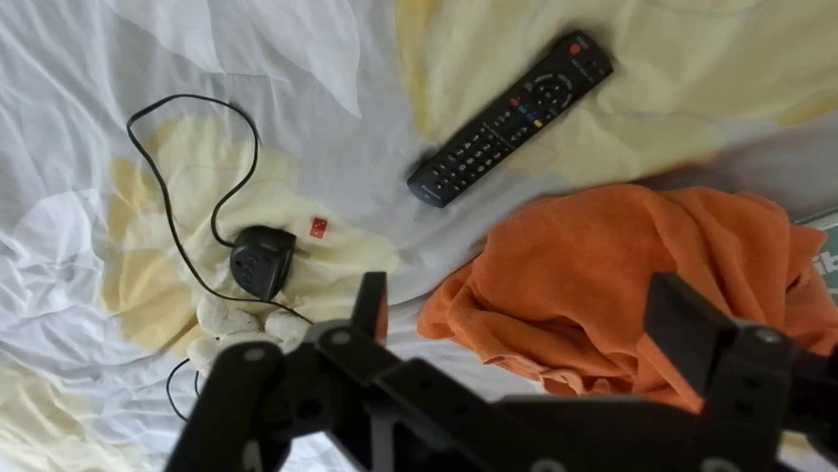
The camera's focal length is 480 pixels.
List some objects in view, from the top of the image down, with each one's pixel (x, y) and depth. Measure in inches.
1. black remote control: [576, 65], 15.4 in
2. small red dice: [317, 230], 21.6 in
3. black power adapter: [261, 256], 22.0 in
4. orange cloth: [555, 296], 17.1 in
5. white plush toy: [226, 326], 24.4 in

